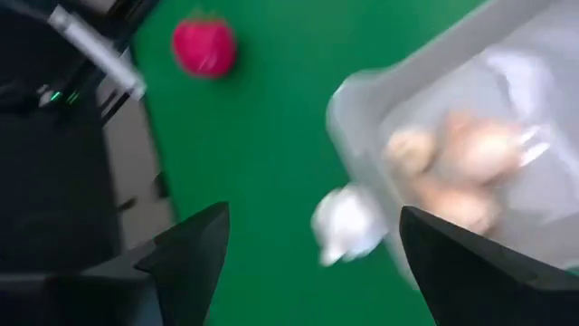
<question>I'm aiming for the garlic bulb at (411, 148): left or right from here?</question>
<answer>Right</answer>
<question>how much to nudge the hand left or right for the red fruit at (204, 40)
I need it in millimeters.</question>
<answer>101 millimeters left</answer>
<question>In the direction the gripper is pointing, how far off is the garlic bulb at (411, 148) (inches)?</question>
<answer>~4.3 inches</answer>
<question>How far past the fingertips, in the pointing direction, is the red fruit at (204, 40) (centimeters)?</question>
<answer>~23.5 centimeters</answer>
